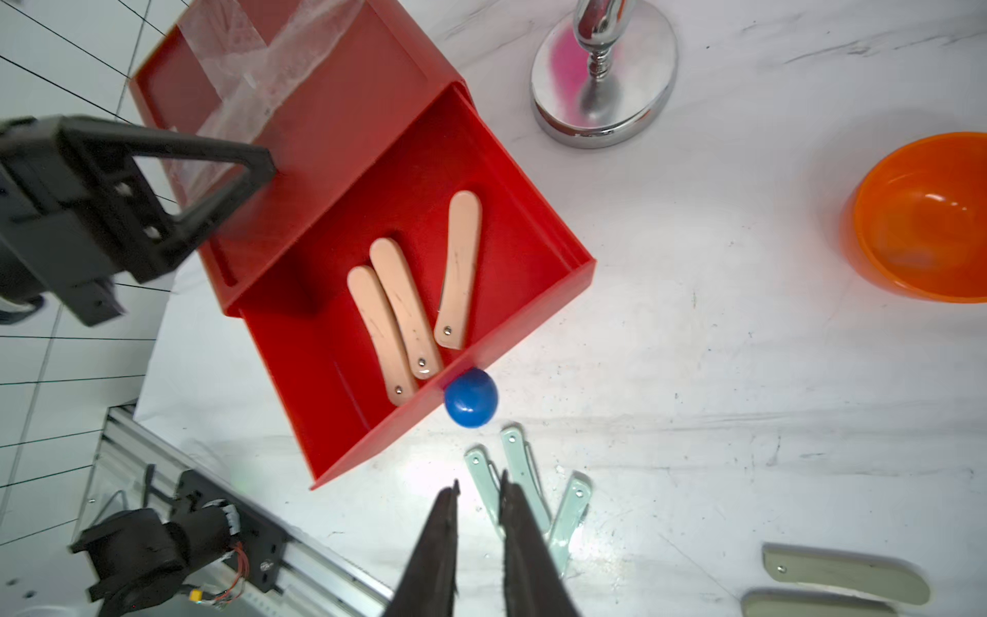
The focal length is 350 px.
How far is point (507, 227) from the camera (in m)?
0.230
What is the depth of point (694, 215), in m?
0.339
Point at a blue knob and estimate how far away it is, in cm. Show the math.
Pixel: (471, 393)
Edges: (449, 415), (495, 385)
Size in pixels = √((495 − 449)² + (415 − 385)²) = 55 px
Actual size ≈ 2.8 cm
Distance = focal length × actual size ÷ size in pixels = 350 × 2.8 ÷ 55 = 17.8 cm
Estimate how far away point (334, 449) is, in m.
0.210
